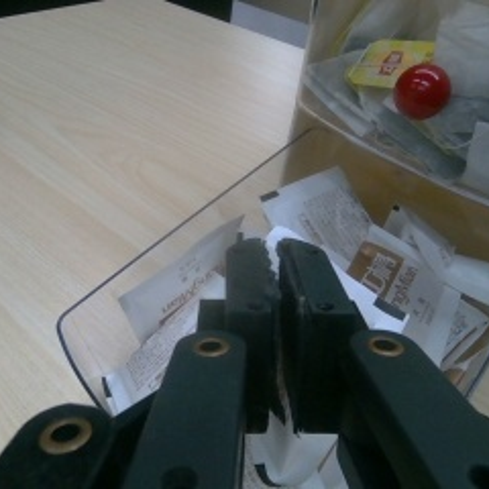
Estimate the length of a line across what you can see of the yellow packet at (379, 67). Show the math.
Real size: about 2.7 cm
Edges: (352, 87), (416, 41)
Apparent size = sqrt((416 - 352)^2 + (87 - 41)^2) = 79 px
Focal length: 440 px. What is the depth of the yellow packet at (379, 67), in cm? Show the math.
Depth = focal length * real size / apparent size = 440 * 2.7 / 79 = 15.0 cm
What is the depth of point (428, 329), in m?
0.179
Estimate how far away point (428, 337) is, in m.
0.176
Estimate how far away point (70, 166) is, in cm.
32.7
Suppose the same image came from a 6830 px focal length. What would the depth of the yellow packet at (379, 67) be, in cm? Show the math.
Depth = focal length * real size / apparent size = 6830 * 2.7 / 79 = 233.4 cm
